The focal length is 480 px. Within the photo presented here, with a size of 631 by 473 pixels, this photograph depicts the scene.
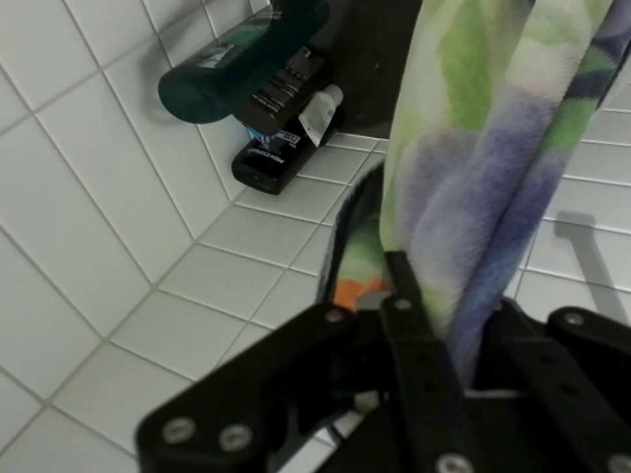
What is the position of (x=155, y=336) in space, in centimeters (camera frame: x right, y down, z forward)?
(-16.0, 10.1, 49.2)

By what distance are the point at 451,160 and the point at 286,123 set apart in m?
0.46

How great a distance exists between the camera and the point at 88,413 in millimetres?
445

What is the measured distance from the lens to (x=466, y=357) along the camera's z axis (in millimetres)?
127

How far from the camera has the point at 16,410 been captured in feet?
1.42

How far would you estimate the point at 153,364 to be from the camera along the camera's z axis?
46.8cm

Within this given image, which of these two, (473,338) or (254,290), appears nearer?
(473,338)

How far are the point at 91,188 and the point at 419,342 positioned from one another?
1.352 feet

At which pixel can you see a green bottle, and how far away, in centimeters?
(237, 68), 45.2 centimeters

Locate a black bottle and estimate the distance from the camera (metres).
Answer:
[273,157], 0.579 metres

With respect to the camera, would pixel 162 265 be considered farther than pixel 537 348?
Yes

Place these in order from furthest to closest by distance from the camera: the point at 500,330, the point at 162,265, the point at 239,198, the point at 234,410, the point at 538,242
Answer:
the point at 239,198 → the point at 162,265 → the point at 538,242 → the point at 500,330 → the point at 234,410

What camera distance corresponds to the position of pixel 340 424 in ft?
0.41

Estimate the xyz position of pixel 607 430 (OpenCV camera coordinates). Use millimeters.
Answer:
(46, 30, 74)

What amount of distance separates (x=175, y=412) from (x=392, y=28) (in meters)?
0.54

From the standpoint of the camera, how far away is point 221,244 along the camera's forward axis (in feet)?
1.87

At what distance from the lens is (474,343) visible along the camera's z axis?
0.12 meters

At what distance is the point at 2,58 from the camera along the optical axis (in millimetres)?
358

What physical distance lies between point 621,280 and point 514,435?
1.360ft
